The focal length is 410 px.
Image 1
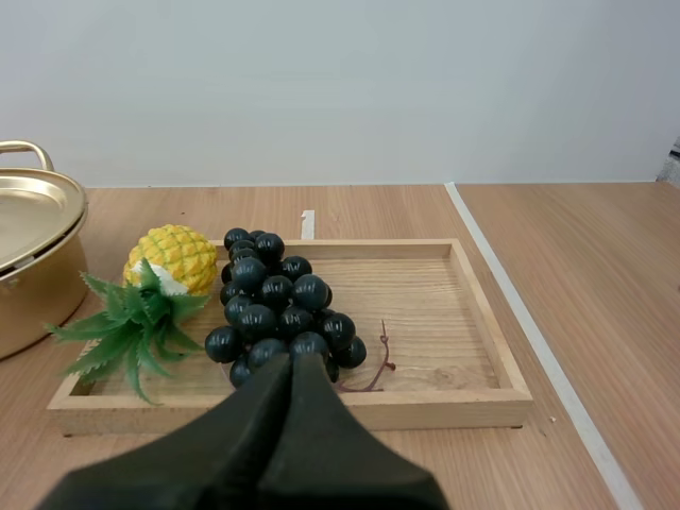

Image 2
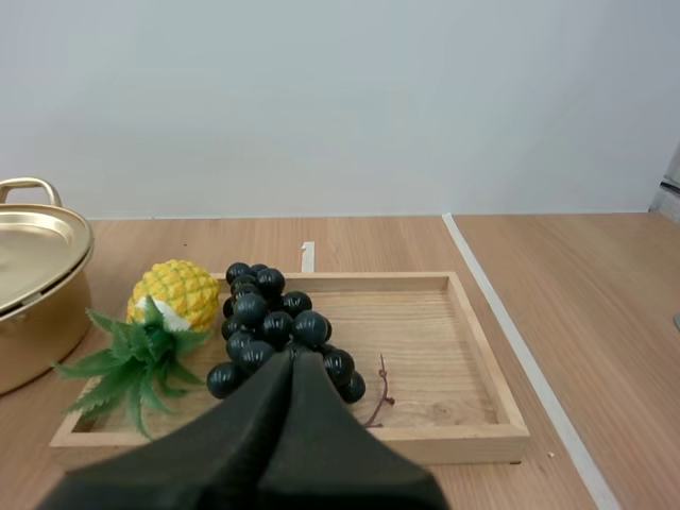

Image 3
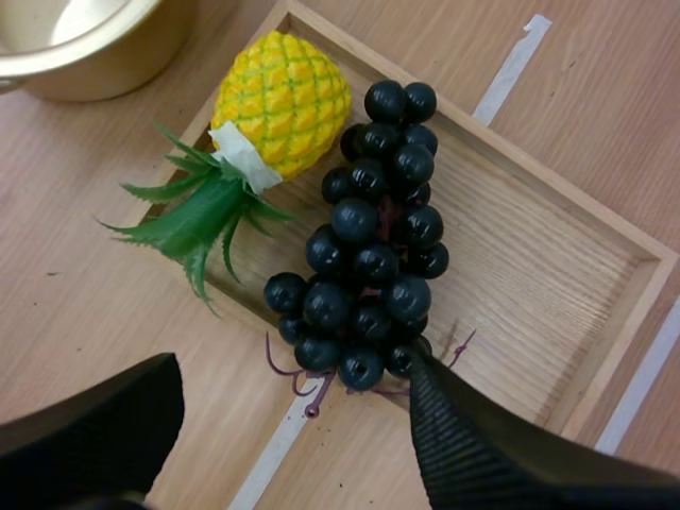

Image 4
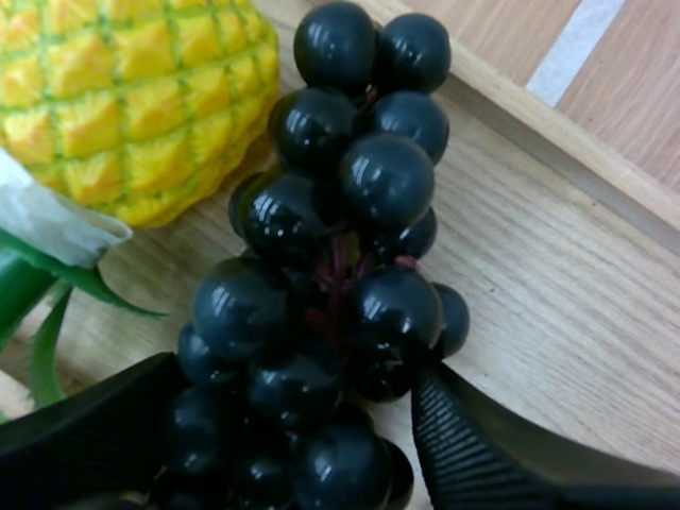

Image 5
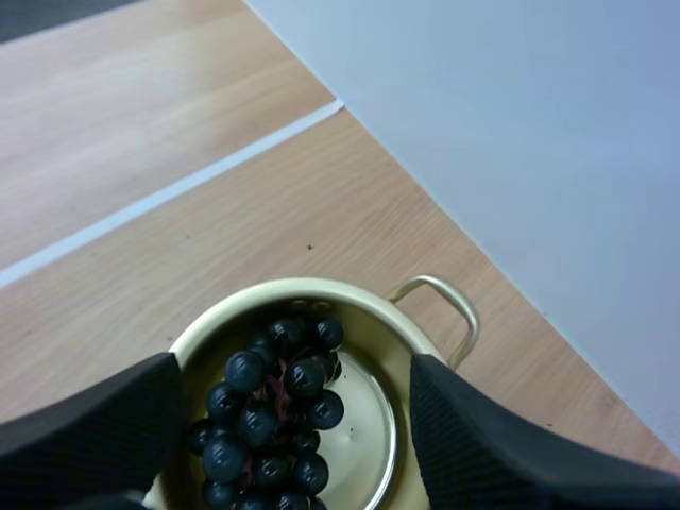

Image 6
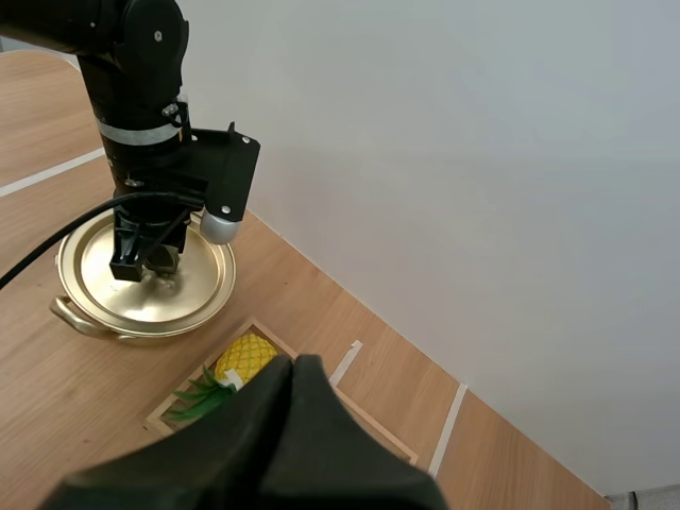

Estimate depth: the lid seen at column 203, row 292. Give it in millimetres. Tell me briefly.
Estimated at 439mm.
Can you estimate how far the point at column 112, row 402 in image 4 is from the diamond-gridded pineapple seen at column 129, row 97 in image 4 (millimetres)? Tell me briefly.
Close to 61mm.
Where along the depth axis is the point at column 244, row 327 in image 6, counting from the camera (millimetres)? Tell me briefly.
Maybe 484mm.
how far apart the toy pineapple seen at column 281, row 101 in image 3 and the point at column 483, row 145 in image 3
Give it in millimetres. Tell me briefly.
That's roughly 114mm.
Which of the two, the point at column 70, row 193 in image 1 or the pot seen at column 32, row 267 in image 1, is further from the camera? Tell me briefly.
Looks like the point at column 70, row 193 in image 1.
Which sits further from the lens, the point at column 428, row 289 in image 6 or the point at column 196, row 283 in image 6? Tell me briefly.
The point at column 428, row 289 in image 6 lies farther out.
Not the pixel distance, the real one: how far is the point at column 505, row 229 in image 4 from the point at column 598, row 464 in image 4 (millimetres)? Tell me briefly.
approx 82mm
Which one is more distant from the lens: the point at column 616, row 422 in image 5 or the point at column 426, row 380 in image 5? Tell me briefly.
The farther one is the point at column 616, row 422 in image 5.
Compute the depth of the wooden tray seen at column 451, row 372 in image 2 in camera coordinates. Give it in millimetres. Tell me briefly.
I'd estimate 280mm.
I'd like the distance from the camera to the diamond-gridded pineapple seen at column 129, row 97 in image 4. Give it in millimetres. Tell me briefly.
Estimated at 78mm.
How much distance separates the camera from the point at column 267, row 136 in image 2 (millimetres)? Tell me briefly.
435mm from the camera.
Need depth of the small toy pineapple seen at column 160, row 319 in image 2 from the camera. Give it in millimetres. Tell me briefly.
The camera is 248mm from the small toy pineapple seen at column 160, row 319 in image 2.
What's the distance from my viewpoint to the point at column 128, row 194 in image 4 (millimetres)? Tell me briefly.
The camera is 89mm from the point at column 128, row 194 in image 4.
